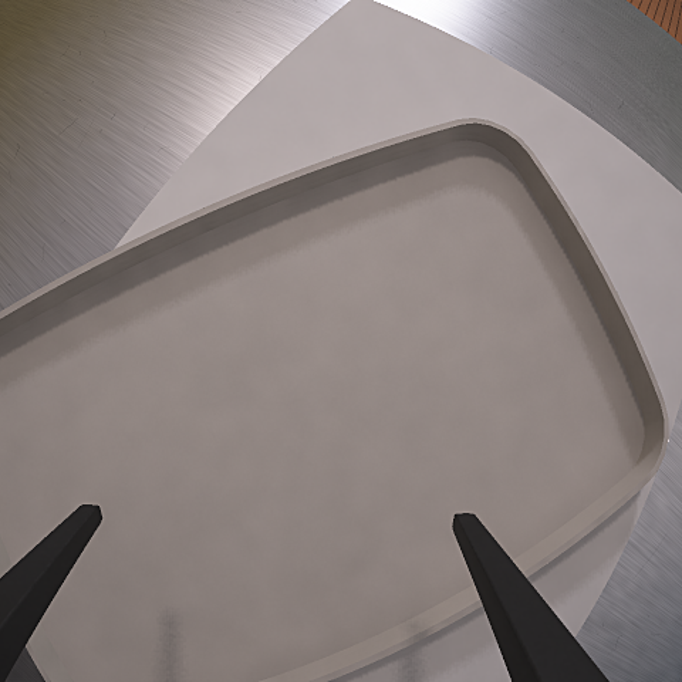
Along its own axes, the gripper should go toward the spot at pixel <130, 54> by 96 mm left and 174 mm up.
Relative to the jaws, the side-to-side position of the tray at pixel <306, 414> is 7 mm right.
